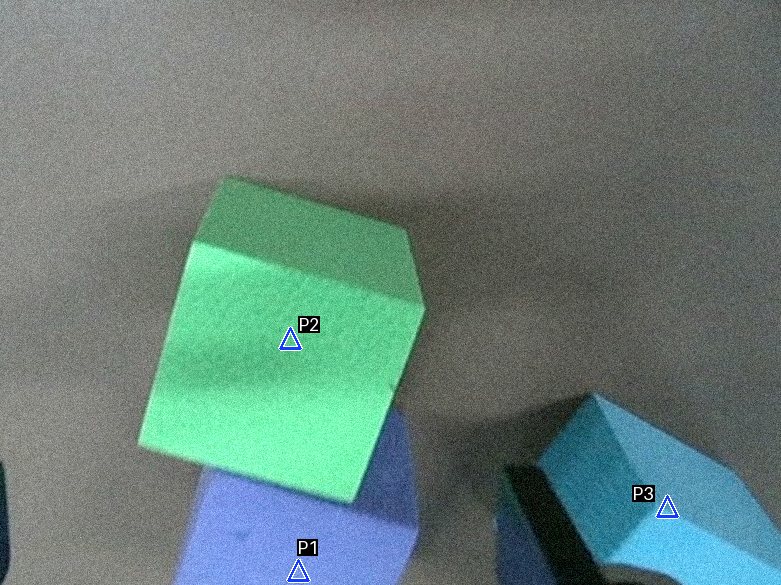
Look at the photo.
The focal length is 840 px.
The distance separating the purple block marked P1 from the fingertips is 82 mm.
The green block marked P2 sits 55 mm from the gripper's fingertips.
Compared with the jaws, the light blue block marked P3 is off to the right.
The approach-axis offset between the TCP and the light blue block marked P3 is 62 mm.
